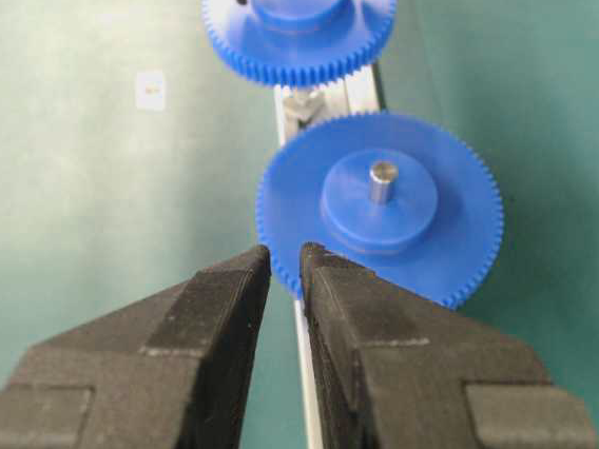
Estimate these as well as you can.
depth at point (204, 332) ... 9.2cm
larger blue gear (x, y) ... (382, 213)
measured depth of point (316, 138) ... 34.1cm
